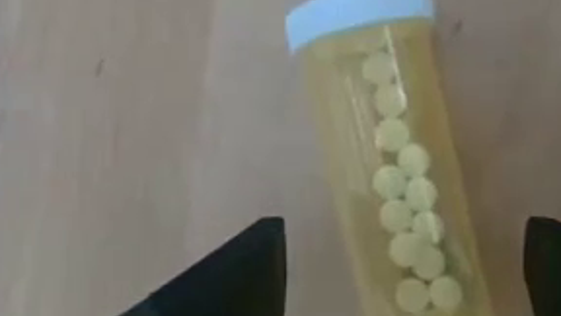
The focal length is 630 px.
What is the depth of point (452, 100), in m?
0.123
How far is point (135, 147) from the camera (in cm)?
13.4
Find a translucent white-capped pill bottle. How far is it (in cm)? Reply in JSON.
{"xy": [361, 28], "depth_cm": 10.4}
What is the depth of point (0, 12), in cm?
14.2
